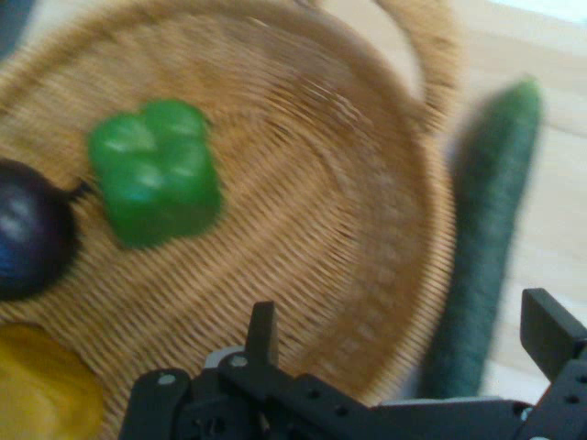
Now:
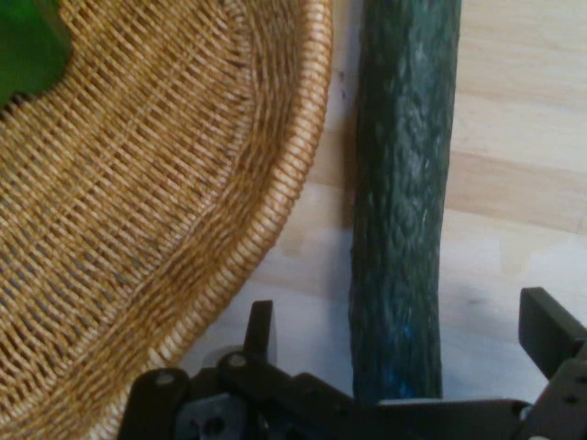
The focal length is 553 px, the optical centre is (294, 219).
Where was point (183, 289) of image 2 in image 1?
hidden
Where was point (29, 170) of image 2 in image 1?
[172, 292]
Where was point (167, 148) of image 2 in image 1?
[284, 290]
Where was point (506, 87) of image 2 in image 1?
[538, 282]
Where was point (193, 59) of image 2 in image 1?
[311, 226]
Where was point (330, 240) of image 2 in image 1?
[403, 377]
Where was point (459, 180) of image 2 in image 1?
[501, 344]
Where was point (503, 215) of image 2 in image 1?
[530, 374]
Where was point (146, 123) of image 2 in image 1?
[270, 269]
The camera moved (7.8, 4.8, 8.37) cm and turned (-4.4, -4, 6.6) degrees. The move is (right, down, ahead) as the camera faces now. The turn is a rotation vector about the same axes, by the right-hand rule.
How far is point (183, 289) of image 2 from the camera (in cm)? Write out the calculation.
In image 1: hidden, so can't triangulate
Depth by eye ≈ 23.2 cm
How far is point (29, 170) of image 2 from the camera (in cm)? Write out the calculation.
In image 1: (172, 292)
Lens distortion: small
Corrected for the turn = (172, 292) rotated by (4.4, 4, -6.6) degrees = (219, 260)
Shift in x = 219 - 29 = 190 px
Pixels from centre = 219 - 294 = -75 px
Depth = (focal length · move right - pixels from centre · move ahead) / shift = (553 · 7.8 - (-75) · 8.37) / 190 = (4313.4 - (-627.75)) / 190 = 4941.15 / 190 = 26.0 cm
